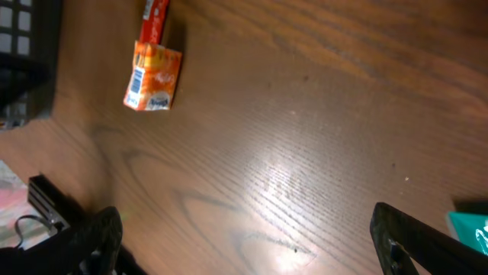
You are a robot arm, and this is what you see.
Operator: What's the planar correction from the current tool axis to the white barcode label at x=138, y=76, in mm? No need to be exact. Count left and up as positive.
Robot: [+113, +20]
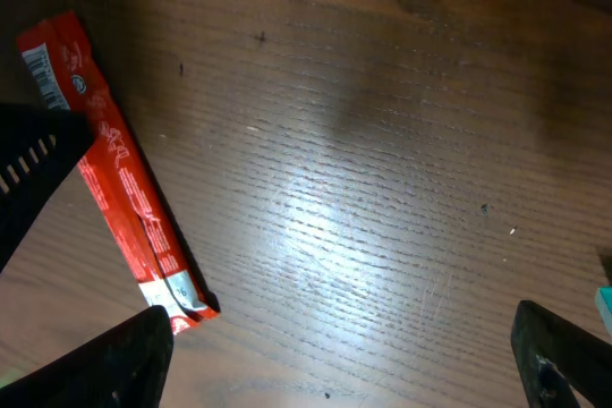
Operator: What's the planar correction from the current tool axis to the white barcode label at x=35, y=56, in mm? No need to be exact. Count left and up as positive.
Robot: [+129, +63]
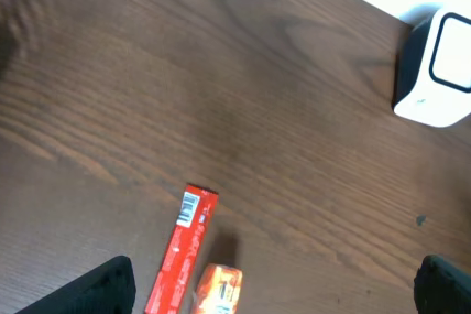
Operator: What's the planar correction from the current tool axis to the orange pack at x=215, y=306, in mm? No need to be exact. Positive means left and up.
Robot: [+45, -177]
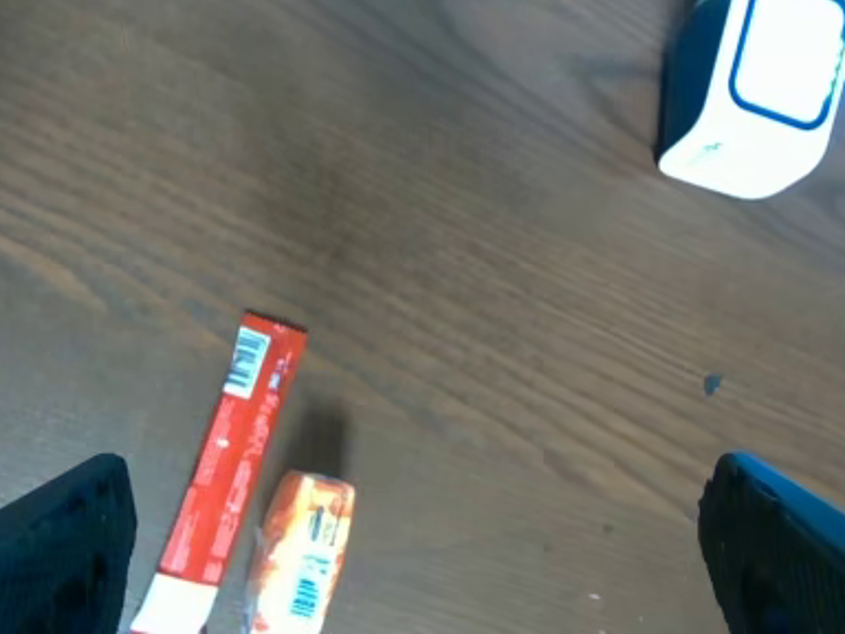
Operator: What's the planar correction from the current tool axis to the orange pack at x=298, y=566, in mm? No need to be exact. Count left and up as positive.
Robot: [+45, -179]
